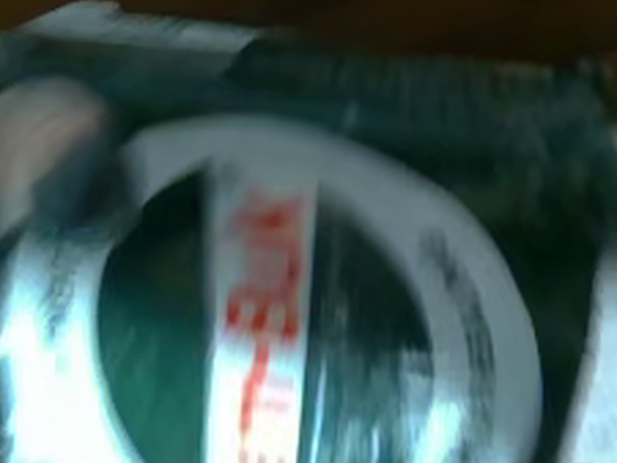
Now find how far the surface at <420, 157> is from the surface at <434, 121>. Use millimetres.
4 mm
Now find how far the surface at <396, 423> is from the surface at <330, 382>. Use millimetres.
8 mm
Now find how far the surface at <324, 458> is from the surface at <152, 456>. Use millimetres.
19 mm
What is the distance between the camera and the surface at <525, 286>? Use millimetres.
85 mm
